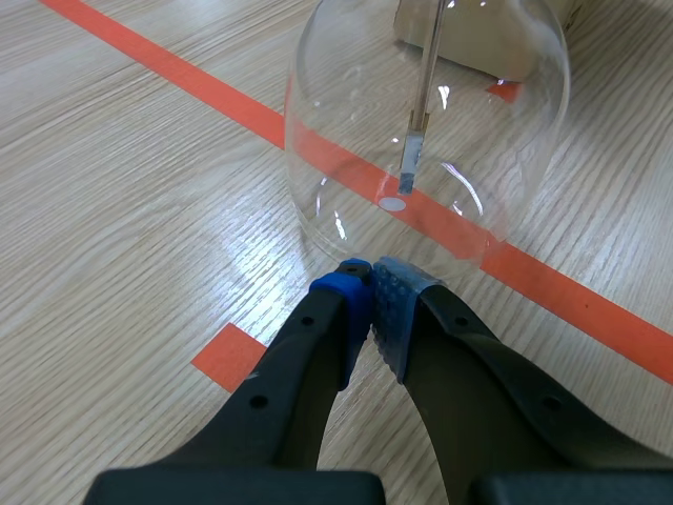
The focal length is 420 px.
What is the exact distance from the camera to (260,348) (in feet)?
0.49

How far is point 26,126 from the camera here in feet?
0.70

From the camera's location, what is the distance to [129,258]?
0.551ft

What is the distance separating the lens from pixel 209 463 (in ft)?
0.18

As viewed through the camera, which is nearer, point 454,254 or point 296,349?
point 296,349

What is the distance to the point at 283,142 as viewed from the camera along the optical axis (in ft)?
0.69

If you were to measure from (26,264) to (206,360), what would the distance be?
8.9cm

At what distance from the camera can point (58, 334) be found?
0.15 metres

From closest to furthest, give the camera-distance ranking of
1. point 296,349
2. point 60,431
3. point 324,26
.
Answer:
point 296,349 → point 60,431 → point 324,26

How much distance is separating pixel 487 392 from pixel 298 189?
0.14 meters

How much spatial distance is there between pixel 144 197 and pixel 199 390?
0.10m

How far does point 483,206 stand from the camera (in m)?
0.19

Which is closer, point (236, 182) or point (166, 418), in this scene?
point (166, 418)

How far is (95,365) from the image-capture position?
0.469ft

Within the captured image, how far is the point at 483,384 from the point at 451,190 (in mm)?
133

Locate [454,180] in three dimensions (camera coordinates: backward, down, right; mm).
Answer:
(-197, -39, 55)

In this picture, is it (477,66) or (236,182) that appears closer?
(236,182)

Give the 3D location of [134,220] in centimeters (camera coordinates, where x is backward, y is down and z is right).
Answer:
(-17.9, -1.8, -9.0)

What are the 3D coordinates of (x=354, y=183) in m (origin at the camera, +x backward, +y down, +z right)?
(-0.193, -0.036, 0.007)

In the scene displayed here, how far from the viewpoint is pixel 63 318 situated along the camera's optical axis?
0.500 ft

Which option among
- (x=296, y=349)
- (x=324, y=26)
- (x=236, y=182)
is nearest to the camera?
(x=296, y=349)

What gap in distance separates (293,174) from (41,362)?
0.12 meters

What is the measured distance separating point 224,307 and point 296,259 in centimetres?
3.4
